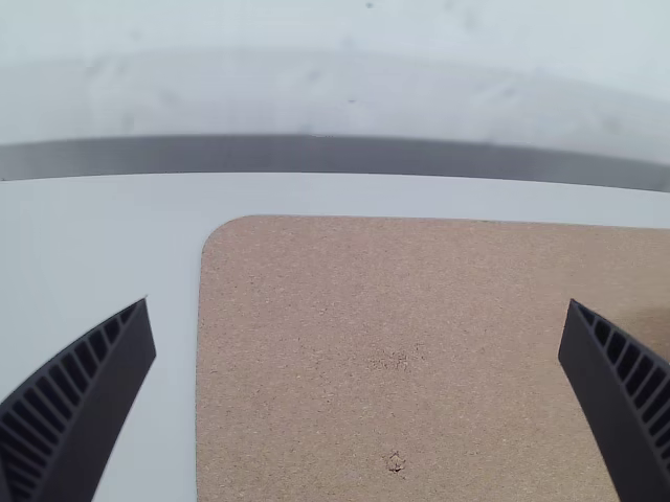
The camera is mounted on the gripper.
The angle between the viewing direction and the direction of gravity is 36 degrees.
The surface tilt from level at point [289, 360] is 1 degree.
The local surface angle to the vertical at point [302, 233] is 90 degrees.
